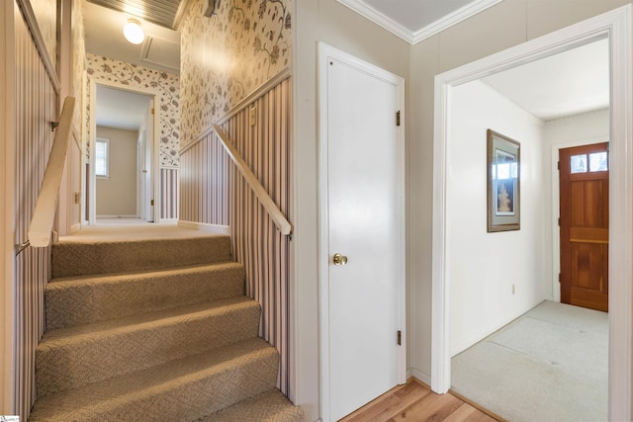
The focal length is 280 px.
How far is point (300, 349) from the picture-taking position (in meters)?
1.52

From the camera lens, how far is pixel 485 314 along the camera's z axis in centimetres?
281

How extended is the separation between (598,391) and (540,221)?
2526mm

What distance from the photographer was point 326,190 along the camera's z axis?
1.64 m

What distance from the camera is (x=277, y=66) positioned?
5.30 ft

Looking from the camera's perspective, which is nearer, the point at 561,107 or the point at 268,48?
the point at 268,48

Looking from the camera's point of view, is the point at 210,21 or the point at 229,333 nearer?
the point at 229,333

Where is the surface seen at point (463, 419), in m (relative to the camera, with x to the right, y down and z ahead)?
(0.87, 1.24, 1.68)

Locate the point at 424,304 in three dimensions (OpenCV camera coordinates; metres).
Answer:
(0.77, 0.67, 2.01)

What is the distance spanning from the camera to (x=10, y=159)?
3.04 ft

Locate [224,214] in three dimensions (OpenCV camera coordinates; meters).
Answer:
(-0.78, 0.03, 2.40)

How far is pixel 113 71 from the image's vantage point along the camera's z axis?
13.4 feet

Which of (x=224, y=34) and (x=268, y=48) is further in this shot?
(x=224, y=34)

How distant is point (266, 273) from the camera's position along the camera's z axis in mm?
1789

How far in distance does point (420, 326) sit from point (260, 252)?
1264 mm

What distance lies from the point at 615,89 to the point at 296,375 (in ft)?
6.69

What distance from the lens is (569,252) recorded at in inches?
150

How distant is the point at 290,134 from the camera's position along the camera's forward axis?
153cm

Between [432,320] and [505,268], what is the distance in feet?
5.83

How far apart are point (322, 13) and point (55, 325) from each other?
2.20 m

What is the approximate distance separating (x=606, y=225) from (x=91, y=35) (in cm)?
671

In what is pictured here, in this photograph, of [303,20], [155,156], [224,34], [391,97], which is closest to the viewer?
[303,20]

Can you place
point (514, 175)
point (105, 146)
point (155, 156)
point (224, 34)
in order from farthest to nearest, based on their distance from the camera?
point (105, 146)
point (155, 156)
point (514, 175)
point (224, 34)
